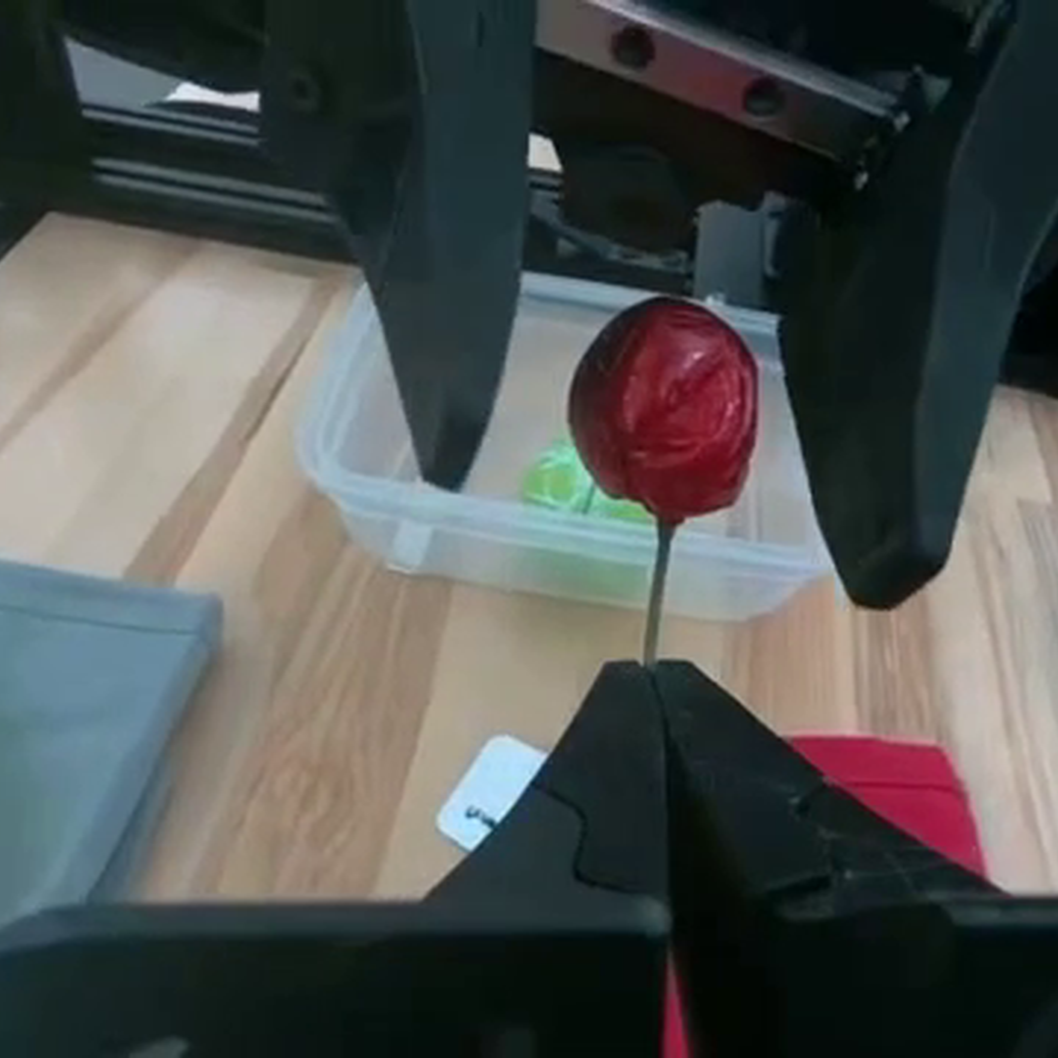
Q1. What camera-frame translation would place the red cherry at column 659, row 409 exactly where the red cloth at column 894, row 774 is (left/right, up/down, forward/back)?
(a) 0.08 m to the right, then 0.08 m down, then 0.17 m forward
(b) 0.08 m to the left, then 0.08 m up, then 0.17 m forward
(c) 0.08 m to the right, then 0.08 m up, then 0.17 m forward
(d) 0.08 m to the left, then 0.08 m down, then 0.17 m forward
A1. (a) 0.08 m to the right, then 0.08 m down, then 0.17 m forward

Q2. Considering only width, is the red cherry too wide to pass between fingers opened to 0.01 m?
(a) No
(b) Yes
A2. (b) Yes

